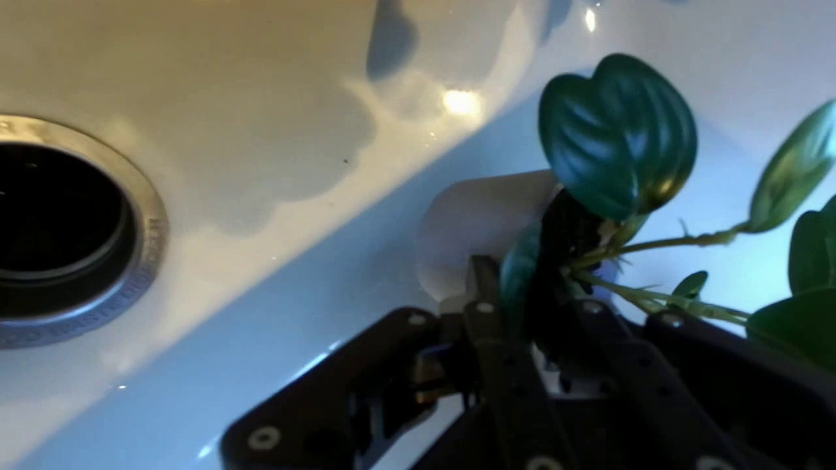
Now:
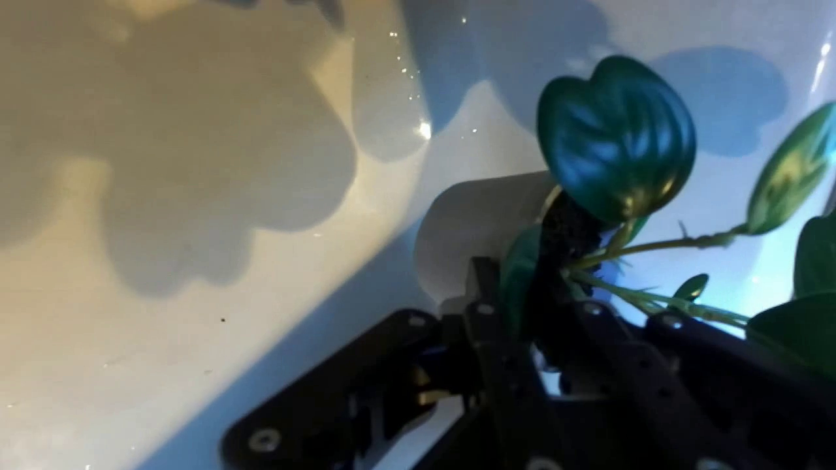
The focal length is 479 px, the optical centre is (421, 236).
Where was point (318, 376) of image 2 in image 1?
on the gripper
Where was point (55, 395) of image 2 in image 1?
[220, 201]
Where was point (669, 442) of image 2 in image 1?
on the gripper
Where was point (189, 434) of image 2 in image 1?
[314, 259]
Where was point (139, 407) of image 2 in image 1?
[278, 226]
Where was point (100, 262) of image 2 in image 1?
[253, 96]
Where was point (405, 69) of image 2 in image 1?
out of view
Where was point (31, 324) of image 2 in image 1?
[205, 139]
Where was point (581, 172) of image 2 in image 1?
moved
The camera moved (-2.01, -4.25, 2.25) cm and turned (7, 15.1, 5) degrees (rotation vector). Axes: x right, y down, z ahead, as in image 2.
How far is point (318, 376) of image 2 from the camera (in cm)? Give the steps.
In image 1: it moves with the camera, so can't triangulate
Depth by eye ≈ 9.9 cm
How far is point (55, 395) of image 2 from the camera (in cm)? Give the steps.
In image 1: (220, 201)
Lens distortion: small
Corrected for the turn = (220, 201) rotated by (-7, -15.1, -5) degrees = (48, 286)
Parallax in y = 286 − 395 = -109 px
Pixels from centre = 286 − 236 = 50 px
Depth = (focal length × move down − pixels from centre × move ahead) / parallax = (479 × (-4.25) − 50 × 2.25) / (-109) = (-2035.75 − 112.5) / (-109) = -2148.25 / (-109) = 19.7 cm
